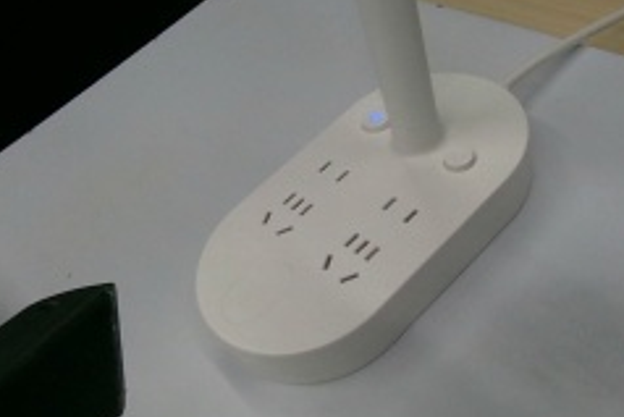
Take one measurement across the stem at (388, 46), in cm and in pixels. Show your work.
Physical size ≈ 2.2 cm
Opposite edges: (369, 52), (423, 38)
Size in pixels = √((423 - 369)² + (52 - 38)²) = 56 px
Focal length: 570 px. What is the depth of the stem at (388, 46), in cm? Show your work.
Distance from the camera = focal length · physical size / size in pixels = 570 · 2.2 / 56 = 22.4 cm
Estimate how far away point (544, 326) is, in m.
0.230
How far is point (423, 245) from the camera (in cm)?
23.4
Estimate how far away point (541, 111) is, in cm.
30.0
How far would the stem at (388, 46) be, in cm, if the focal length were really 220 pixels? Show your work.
Distance from the camera = focal length · physical size / size in pixels = 220 · 2.2 / 56 = 8.6 cm
